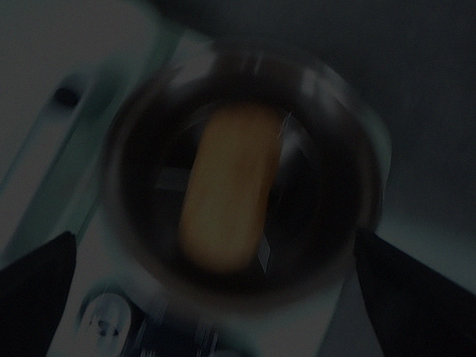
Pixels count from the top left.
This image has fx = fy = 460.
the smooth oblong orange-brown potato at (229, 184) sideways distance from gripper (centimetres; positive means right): 0.7
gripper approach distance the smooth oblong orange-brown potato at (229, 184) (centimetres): 11.4
